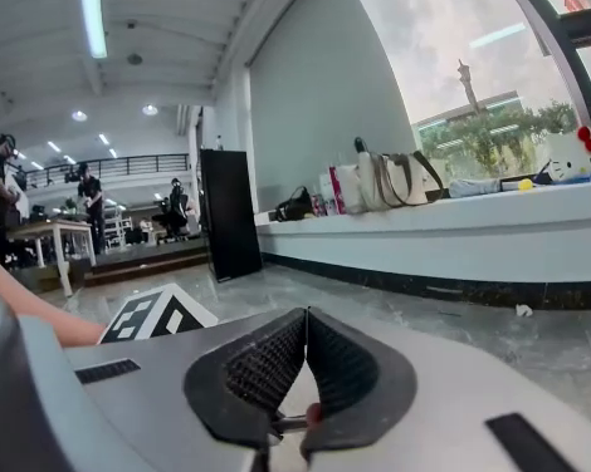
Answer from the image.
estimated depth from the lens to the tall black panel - 147.9 centimeters
